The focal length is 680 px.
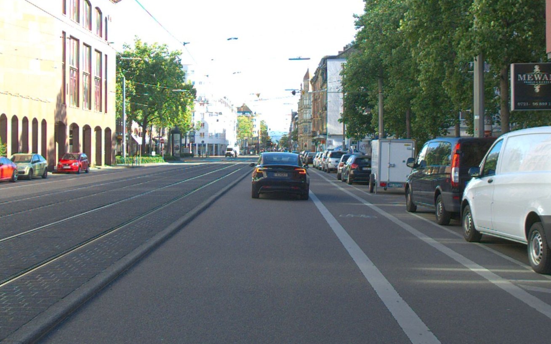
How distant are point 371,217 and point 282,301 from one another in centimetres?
1003

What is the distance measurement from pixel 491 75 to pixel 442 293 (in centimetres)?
2215

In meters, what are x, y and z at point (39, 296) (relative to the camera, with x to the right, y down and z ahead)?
(-2.34, 1.18, 6.72)

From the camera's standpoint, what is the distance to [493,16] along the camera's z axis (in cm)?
2542

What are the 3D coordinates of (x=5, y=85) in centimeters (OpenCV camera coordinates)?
(-1889, -575, 4671)

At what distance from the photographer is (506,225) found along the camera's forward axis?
10.5m

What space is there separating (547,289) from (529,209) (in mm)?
1583

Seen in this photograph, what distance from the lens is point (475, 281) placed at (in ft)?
28.0

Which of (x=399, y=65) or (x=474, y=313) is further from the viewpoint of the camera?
(x=399, y=65)

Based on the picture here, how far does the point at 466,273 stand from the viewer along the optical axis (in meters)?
9.09

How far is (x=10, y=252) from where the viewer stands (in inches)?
385

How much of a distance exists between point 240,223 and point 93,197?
9181mm

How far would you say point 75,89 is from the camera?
56.0 meters

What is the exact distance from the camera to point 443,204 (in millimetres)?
15018

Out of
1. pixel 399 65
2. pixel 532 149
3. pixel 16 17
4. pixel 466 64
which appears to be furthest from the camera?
pixel 16 17

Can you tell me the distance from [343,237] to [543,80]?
9818 millimetres

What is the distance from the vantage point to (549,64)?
62.9ft

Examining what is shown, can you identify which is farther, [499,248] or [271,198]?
[271,198]

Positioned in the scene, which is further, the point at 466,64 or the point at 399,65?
the point at 399,65

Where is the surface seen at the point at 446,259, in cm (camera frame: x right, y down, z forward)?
(253, 123, 1022)

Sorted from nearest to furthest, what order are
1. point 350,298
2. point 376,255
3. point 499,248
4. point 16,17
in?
point 350,298 < point 376,255 < point 499,248 < point 16,17

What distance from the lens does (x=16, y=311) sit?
604cm

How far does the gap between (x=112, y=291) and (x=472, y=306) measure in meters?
3.77
